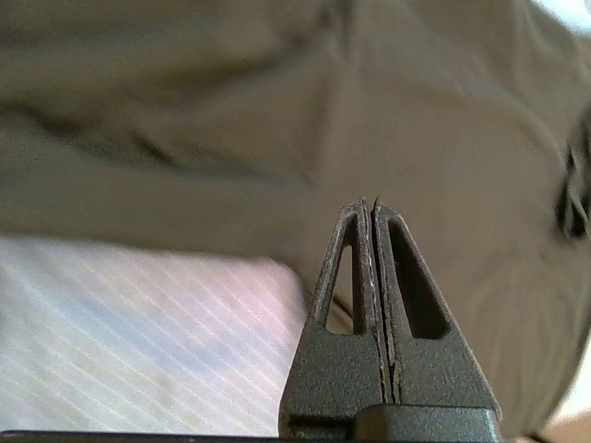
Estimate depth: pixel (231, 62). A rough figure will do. 19 cm
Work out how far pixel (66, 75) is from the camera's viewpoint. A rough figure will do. 16 cm
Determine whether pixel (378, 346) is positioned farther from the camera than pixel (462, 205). no
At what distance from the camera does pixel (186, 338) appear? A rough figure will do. 21 cm
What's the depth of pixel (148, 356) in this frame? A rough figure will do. 20 cm
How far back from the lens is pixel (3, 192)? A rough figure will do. 16 cm
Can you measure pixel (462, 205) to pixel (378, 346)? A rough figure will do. 27 cm
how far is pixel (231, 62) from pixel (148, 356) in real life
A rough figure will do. 14 cm
